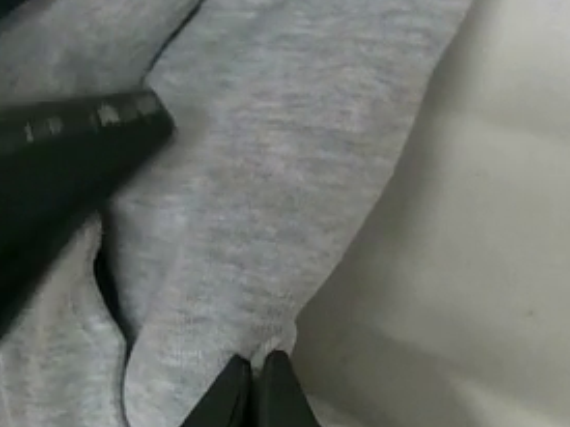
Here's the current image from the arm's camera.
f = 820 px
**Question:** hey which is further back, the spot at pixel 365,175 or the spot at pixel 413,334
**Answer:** The spot at pixel 413,334.

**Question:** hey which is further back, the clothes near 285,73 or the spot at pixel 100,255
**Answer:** The spot at pixel 100,255.

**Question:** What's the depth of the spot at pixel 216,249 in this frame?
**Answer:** About 6.4in.

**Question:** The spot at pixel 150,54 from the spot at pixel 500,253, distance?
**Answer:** About 3.3in.

